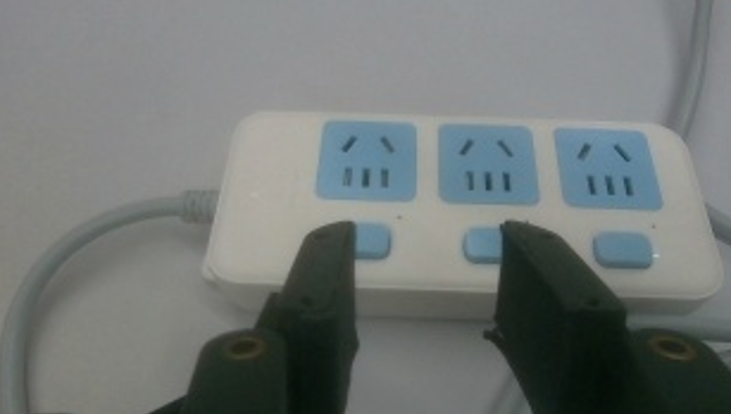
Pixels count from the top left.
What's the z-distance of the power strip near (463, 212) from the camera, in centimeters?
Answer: 17.1 cm
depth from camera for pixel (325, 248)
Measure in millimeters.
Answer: 94 mm
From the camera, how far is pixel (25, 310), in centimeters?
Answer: 18.3 cm
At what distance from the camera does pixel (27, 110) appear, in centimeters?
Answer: 24.1 cm
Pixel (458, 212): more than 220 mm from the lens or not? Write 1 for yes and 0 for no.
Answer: 0
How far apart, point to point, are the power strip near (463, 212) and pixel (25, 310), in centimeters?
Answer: 15.6 cm
